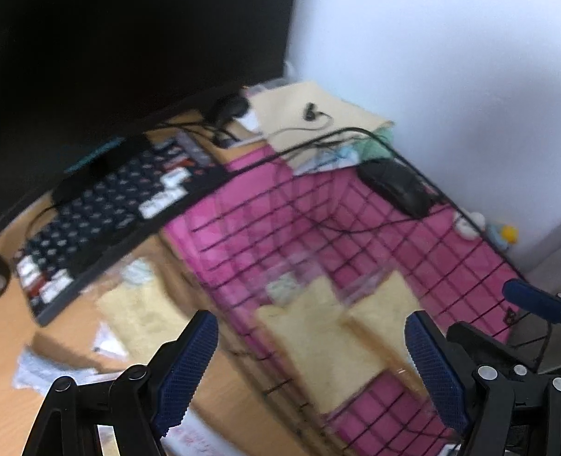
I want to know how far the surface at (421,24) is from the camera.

27.8 cm

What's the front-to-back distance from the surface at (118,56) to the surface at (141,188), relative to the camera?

12.6 cm

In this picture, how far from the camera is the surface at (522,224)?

30.7 cm

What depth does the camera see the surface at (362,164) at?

38.9 cm

